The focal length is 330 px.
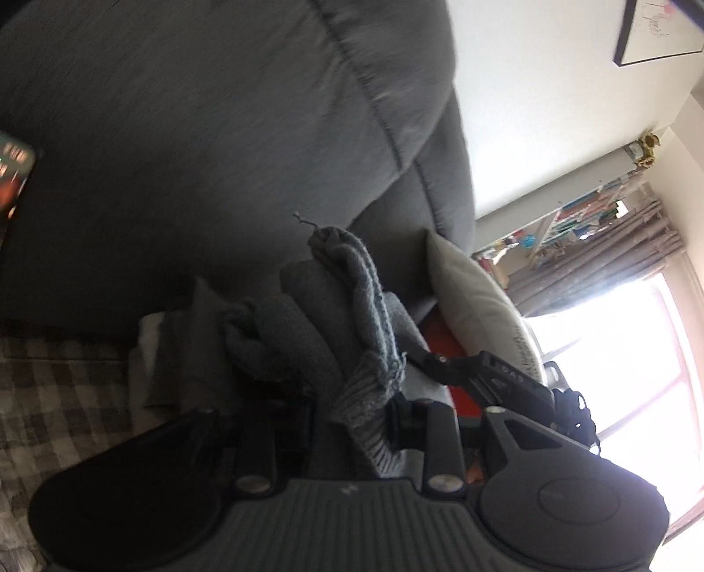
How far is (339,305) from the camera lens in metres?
0.133

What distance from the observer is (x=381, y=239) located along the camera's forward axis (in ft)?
1.532

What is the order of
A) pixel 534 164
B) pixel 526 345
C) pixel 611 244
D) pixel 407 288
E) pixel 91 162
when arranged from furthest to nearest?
pixel 611 244 > pixel 534 164 > pixel 407 288 > pixel 526 345 > pixel 91 162

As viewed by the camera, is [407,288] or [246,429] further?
[407,288]

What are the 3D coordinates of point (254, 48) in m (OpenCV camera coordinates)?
(-0.052, -0.145, 0.133)

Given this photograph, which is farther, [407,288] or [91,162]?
[407,288]

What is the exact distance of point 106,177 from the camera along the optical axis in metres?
0.122

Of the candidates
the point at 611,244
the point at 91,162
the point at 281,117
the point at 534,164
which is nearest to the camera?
the point at 91,162

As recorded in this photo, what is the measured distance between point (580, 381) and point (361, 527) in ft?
8.414

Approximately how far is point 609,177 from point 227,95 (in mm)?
1621

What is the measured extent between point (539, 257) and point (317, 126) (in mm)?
2036

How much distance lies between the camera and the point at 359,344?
0.414ft

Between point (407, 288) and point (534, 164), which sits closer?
point (407, 288)

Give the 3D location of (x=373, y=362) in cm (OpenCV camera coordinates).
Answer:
(0.9, 1.9, 11.7)

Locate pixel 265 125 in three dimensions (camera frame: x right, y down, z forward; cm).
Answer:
(-5.1, -11.4, 17.4)

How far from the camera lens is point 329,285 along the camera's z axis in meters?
0.136

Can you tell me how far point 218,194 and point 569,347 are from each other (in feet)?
8.132

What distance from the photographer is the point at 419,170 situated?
0.429 meters

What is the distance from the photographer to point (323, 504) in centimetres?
5.5

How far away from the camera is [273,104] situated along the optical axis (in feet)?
0.553

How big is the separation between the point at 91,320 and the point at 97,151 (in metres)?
0.115

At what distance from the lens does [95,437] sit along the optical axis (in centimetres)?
15.3

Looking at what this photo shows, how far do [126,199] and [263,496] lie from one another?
0.525 ft
